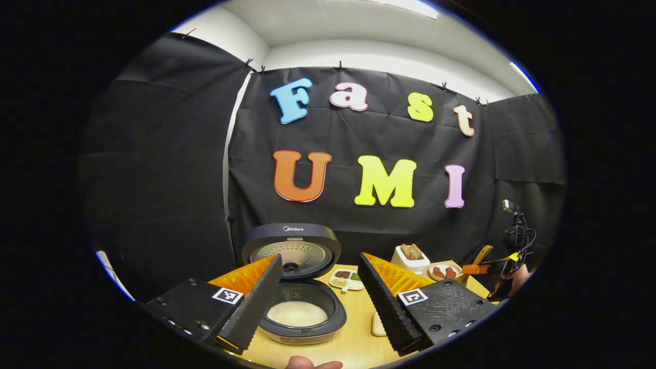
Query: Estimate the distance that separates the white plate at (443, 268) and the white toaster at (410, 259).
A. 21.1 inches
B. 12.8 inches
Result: B
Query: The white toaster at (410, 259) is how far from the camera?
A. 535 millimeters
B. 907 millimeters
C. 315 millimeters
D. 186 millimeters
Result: A
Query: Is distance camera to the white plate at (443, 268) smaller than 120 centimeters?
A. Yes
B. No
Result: A
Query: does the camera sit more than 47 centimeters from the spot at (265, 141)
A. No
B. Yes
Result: B
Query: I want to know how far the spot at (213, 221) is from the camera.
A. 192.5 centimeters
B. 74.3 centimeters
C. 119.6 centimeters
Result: B
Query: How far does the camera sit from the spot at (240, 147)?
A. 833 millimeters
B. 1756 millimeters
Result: A
